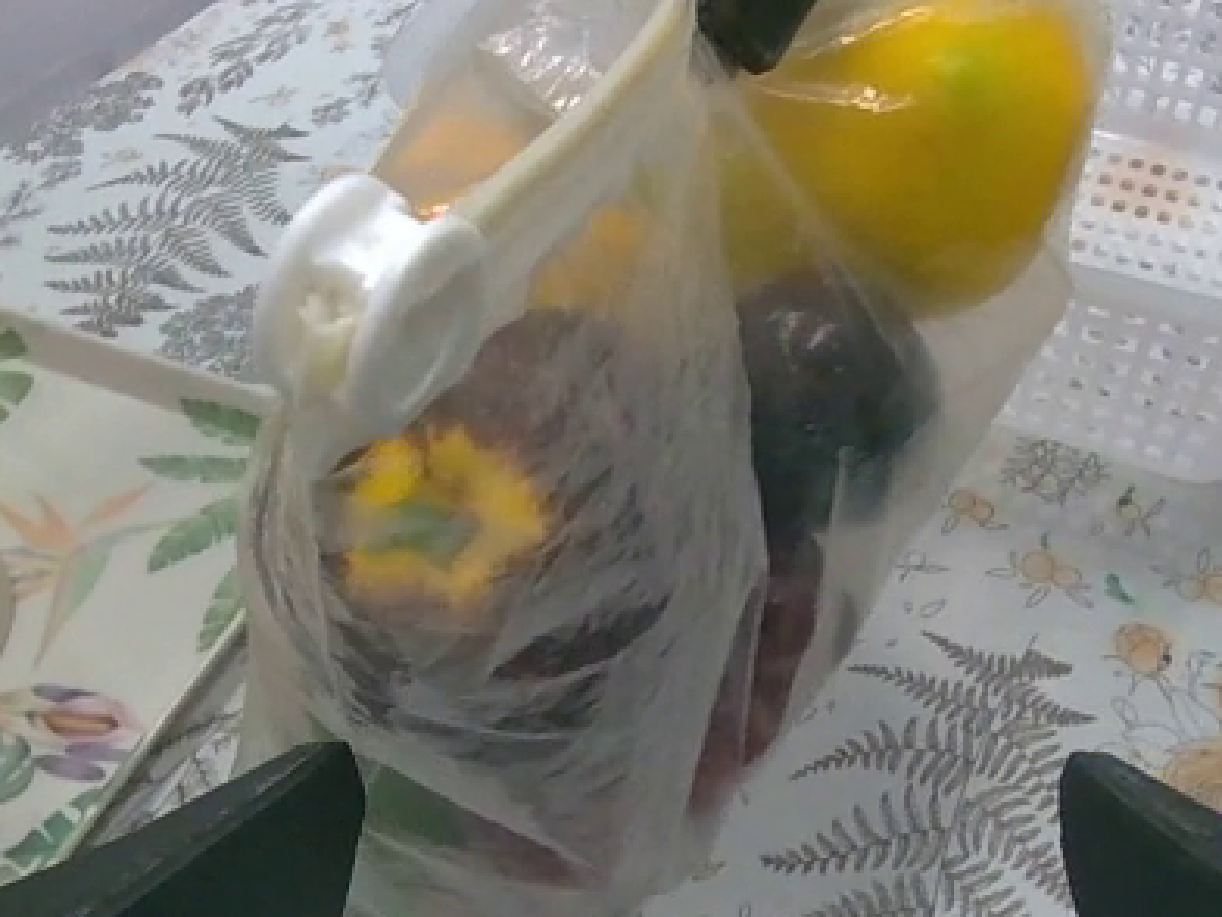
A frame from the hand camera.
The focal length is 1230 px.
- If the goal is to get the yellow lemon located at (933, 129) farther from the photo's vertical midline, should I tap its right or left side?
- Left
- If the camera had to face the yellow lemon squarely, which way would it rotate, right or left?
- Right
